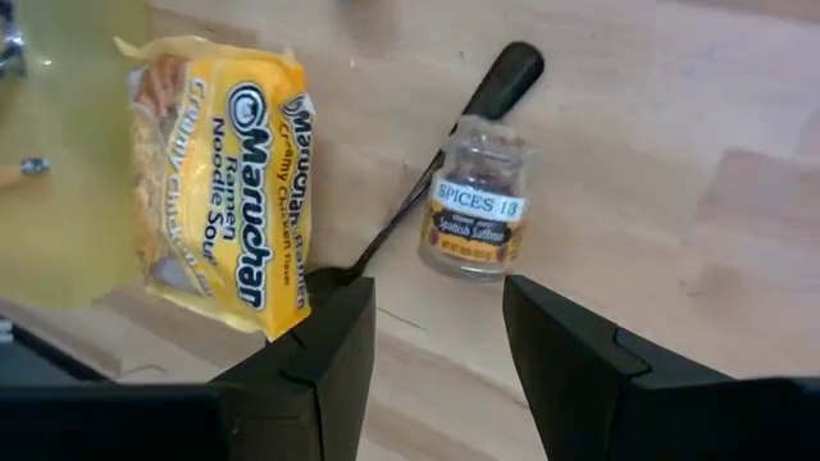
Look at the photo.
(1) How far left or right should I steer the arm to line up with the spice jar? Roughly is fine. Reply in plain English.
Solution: From here, 13 millimeters right.
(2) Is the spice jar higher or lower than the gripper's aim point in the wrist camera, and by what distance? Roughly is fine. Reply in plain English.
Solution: That's 7 millimeters up, gripper frame.
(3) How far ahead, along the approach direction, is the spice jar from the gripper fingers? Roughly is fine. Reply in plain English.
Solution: That'd be 49 millimeters.
